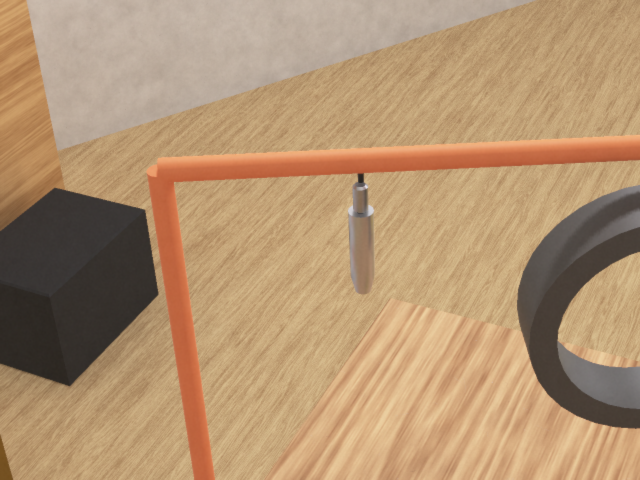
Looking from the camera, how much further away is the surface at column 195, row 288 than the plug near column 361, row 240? about 2062 millimeters
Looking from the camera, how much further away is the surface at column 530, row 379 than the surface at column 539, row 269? about 402 millimeters
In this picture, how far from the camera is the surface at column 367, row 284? about 411 millimeters
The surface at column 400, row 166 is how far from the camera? about 384 millimeters
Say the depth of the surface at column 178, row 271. about 408 millimeters
